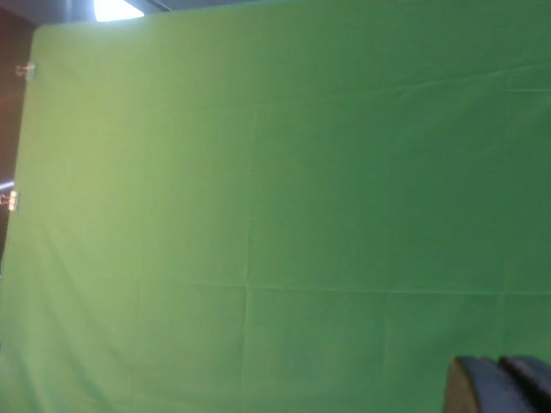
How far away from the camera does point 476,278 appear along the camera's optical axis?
768 millimetres

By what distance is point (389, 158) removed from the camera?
0.853 m

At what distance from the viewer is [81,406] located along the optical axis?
1029 millimetres

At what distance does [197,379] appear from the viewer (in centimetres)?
92.1

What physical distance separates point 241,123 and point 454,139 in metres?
0.320

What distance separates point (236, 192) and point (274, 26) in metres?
0.254

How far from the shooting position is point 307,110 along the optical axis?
927 millimetres

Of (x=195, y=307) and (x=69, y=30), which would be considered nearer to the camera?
(x=195, y=307)

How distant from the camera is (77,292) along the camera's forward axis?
1071mm

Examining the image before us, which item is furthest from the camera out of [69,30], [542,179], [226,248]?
[69,30]

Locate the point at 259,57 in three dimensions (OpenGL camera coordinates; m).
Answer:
(-0.024, 0.223, -0.981)

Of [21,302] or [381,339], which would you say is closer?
[381,339]

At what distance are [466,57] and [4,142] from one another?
2.806ft

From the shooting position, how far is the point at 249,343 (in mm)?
892

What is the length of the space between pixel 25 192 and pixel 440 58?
0.767 meters

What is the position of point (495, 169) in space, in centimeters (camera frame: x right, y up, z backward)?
(26.2, 4.3, -78.5)

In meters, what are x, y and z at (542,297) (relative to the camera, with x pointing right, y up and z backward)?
(0.297, -0.102, -0.730)

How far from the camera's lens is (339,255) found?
2.816ft

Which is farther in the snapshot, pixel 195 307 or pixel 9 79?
pixel 9 79

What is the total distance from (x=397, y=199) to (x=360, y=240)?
7.0 cm

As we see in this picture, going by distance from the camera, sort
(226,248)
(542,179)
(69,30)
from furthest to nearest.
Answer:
(69,30) → (226,248) → (542,179)

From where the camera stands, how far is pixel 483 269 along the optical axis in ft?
2.518

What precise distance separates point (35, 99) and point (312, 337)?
713 millimetres
